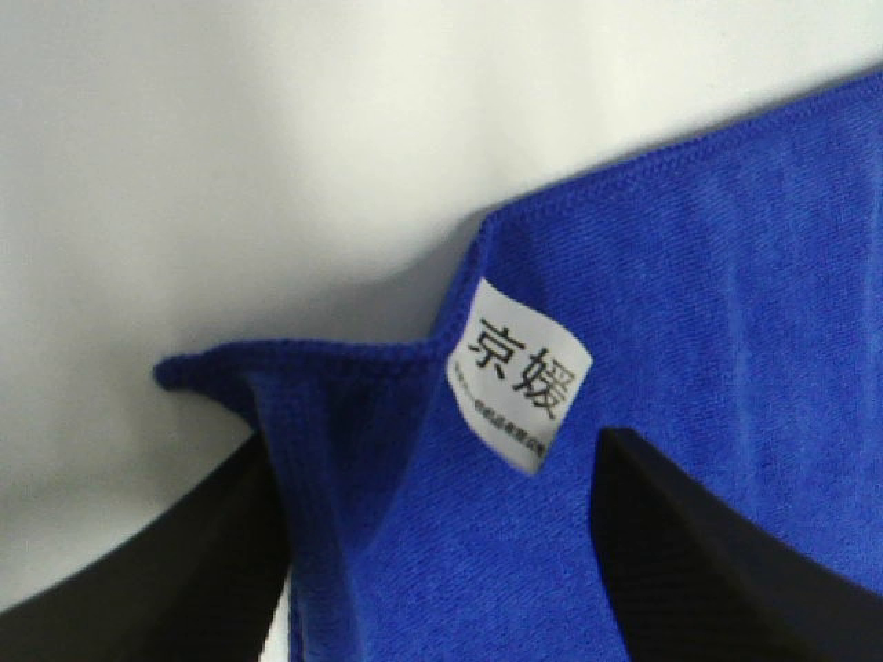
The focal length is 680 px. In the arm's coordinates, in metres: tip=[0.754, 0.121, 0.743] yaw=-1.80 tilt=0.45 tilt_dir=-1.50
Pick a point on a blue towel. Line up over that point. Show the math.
Blue towel: pixel (712, 262)
Where the gripper would land: (420, 461)
Error right in the image ≈ 0.072 m
Error up in the image ≈ 0.033 m
Image right, in the arm's axes = (cos(yaw), sin(yaw)) = (cos(-1.80), sin(-1.80)) = (-0.227, -0.974)
Image up, in the arm's axes = (-sin(yaw), cos(yaw)) = (0.974, -0.227)
Move = error right · image right + error up · image up = 0.072 · (-0.227, -0.974) + 0.033 · (0.974, -0.227) = (0.016, -0.078) m
Target = tip + move = (0.754, 0.121) + (0.016, -0.078) = (0.770, 0.043) m
Length of the move = √(0.016² + (-0.078)²) = 0.080 m
Lined up before the move (within 0.02 m)? 0.080 ≥ 0.02, so no
